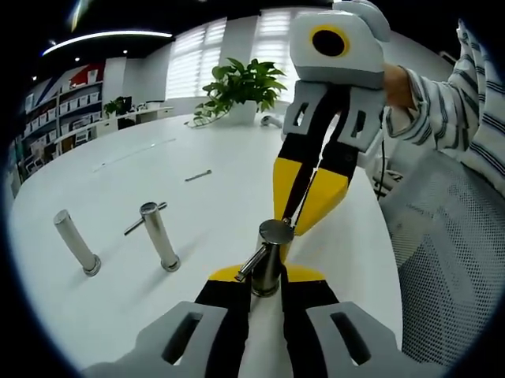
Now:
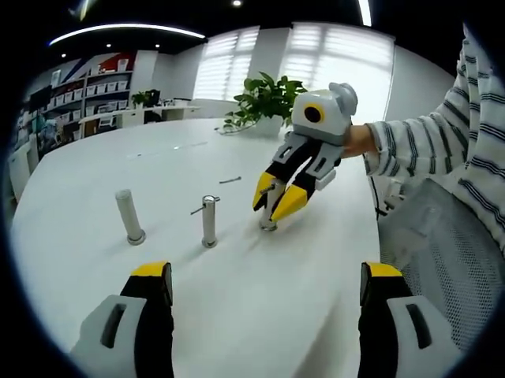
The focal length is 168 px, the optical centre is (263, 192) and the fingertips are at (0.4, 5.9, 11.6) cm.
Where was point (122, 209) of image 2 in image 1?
[64, 235]
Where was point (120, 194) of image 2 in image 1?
[57, 218]
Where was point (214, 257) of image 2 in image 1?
[177, 283]
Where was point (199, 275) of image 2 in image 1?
[161, 312]
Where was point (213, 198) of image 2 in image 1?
[155, 206]
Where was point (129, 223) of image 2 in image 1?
[77, 250]
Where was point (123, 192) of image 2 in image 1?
[60, 214]
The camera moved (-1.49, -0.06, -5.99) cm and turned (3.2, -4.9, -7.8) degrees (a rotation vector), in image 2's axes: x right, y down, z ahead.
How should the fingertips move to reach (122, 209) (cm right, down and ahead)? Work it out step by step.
Match in image 1: (64, 235)
Lens distortion: too large to triangulate
Estimated depth ≈ 12.6 cm
Right of the camera ≈ -14.4 cm
Down from the camera ≈ 1.7 cm
From the fingertips = (right, down, depth) - fingertips = (-14.4, 1.7, 12.6) - (0.4, 5.9, 11.6) = (-14.8, -4.2, 1.0) cm
Between the fingers? no
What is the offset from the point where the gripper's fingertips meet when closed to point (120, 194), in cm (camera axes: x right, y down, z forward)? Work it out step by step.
Match in image 1: (57, 218)
Lens distortion: too large to triangulate
Estimated depth ≈ 12.3 cm
Right of the camera ≈ -14.4 cm
Down from the camera ≈ 0.2 cm
From the fingertips = (right, down, depth) - fingertips = (-14.4, 0.2, 12.3) - (0.4, 5.9, 11.6) = (-14.8, -5.7, 0.7) cm
Between the fingers? no
